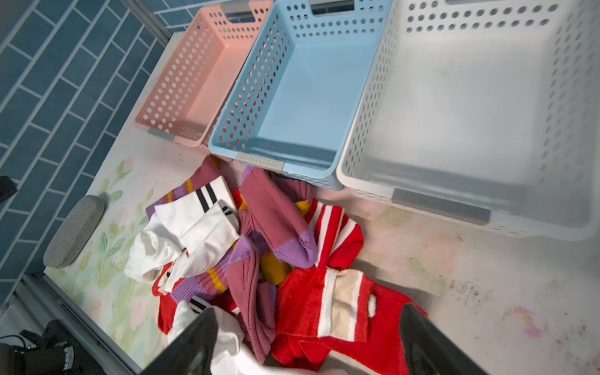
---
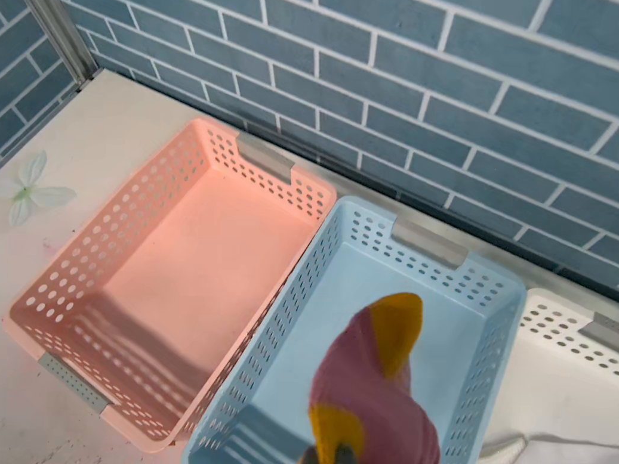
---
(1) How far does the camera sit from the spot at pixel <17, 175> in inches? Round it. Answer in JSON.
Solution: {"estimate_in": 22}
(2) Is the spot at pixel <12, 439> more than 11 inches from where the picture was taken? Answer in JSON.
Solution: {"estimate": true}
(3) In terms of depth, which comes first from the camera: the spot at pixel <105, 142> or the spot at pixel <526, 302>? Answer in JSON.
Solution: {"estimate": "spot at pixel <526, 302>"}
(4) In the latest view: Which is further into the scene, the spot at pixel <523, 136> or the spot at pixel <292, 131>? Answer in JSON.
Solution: {"estimate": "spot at pixel <292, 131>"}
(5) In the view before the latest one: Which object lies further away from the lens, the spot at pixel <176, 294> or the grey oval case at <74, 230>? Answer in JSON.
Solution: {"estimate": "grey oval case at <74, 230>"}
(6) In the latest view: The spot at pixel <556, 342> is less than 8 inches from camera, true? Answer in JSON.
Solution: {"estimate": false}
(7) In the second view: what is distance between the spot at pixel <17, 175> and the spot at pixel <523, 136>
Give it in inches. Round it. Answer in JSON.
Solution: {"estimate_in": 25}
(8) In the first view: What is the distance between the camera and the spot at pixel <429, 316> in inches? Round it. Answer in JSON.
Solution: {"estimate_in": 10}
